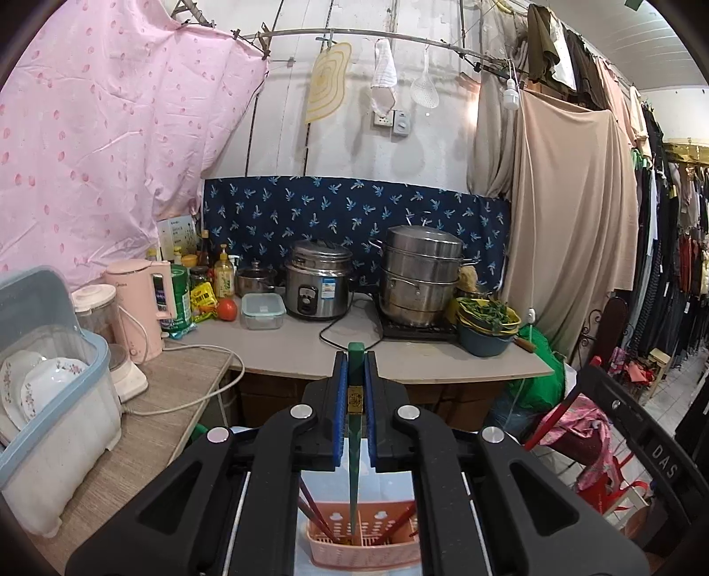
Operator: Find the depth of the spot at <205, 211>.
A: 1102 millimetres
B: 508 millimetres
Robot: A: 1102 millimetres
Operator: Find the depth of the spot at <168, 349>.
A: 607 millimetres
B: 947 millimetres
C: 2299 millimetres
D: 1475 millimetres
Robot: A: 607 millimetres
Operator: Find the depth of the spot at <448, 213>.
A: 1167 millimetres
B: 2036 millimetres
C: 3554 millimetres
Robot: A: 1167 millimetres
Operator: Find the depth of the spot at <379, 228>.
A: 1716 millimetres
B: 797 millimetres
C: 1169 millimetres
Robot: C: 1169 millimetres
